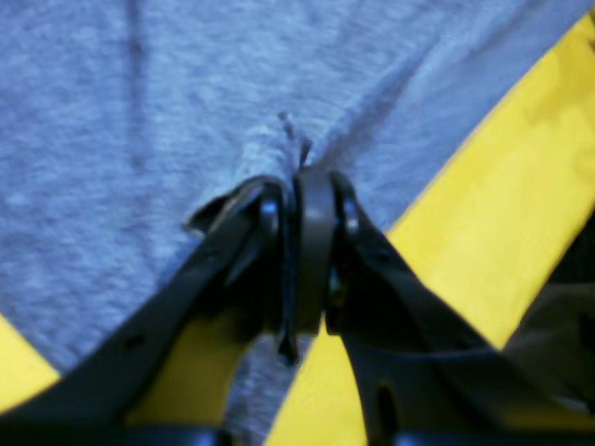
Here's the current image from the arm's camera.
[request] Of the spot at (573, 62) and the spot at (260, 57), is the latter farther from the camera? (Y/N)
[reply] N
[request] Do you think the spot at (28, 250) or the spot at (393, 73) is closer to the camera?
[reply] The spot at (28, 250) is the nearer one.
[request] i need the depth for the spot at (42, 151)
Report lengths in m.
[reply] About 0.172m from the camera.
[request] Depth of the spot at (99, 11) from the viewer, in m?
[reply] 0.187m or so.
[request] Tell me how far into the scene the spot at (151, 217) sits, measured from the camera. Report lengths in m.
[reply] It's 0.186m away.
